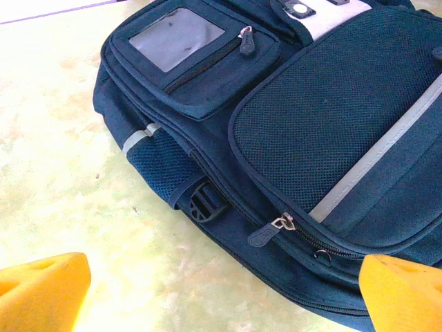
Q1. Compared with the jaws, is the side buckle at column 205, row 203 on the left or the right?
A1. Left for the side buckle at column 205, row 203.

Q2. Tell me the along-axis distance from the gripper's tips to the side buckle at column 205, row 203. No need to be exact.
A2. Something like 0.13 metres.

